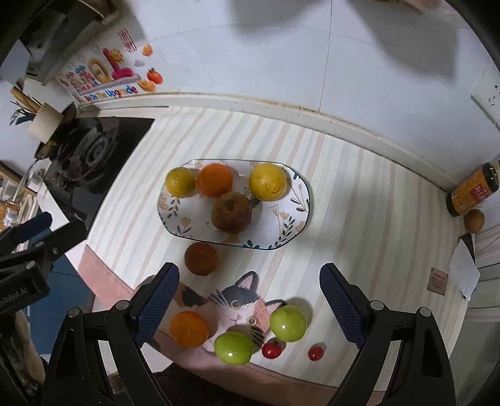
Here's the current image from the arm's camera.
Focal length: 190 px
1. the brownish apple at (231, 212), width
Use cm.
approximately 6.0 centimeters
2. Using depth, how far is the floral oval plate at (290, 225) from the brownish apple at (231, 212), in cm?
approximately 10.1 centimeters
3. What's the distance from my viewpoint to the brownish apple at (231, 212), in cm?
approximately 28.0 centimeters
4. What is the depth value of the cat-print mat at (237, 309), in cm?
approximately 28.9 centimeters
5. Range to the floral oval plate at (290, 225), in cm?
approximately 31.1 centimeters
